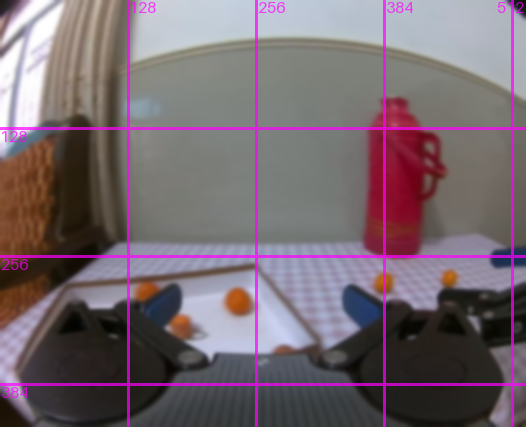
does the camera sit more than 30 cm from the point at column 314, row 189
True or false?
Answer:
True.
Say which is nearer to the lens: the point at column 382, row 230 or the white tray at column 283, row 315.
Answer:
That would be the white tray at column 283, row 315.
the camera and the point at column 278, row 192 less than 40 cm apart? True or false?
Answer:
False.
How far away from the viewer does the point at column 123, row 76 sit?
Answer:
Estimated at 56.3 cm.
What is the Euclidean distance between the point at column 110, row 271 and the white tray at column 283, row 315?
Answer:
My estimate is 38.7 cm.
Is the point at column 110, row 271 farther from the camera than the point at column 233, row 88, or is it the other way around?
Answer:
I think the point at column 233, row 88.
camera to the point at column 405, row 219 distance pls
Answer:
It's roughly 47.4 cm from the lens.
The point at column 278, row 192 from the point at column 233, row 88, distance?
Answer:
Straight line: 30.7 cm.
